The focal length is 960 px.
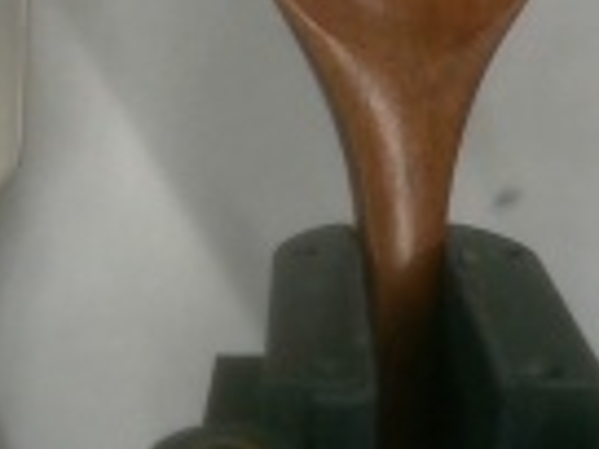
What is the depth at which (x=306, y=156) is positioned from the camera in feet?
0.480

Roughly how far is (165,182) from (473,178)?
0.047 meters

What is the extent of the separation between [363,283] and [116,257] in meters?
0.063

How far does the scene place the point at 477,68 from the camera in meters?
0.085

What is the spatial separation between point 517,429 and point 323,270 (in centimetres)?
2.5

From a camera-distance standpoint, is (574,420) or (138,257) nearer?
(574,420)

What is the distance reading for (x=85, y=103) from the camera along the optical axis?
143mm

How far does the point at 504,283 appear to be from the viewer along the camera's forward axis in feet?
0.279

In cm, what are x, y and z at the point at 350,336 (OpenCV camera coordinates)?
(0.4, 0.9, 7.7)

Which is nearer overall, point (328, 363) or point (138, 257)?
point (328, 363)

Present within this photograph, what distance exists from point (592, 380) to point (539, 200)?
82mm

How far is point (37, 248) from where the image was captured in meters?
0.139

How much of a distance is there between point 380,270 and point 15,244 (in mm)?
70

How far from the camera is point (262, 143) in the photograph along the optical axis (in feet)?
0.478

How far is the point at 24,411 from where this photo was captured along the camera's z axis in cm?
13.6

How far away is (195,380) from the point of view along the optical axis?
5.50 inches

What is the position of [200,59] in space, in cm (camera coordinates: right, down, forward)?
(-1.5, -2.5, 14.6)

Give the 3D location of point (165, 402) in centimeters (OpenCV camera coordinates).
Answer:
(-1.9, 2.6, 13.9)

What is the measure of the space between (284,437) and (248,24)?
91 mm

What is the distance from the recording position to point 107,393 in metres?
0.138
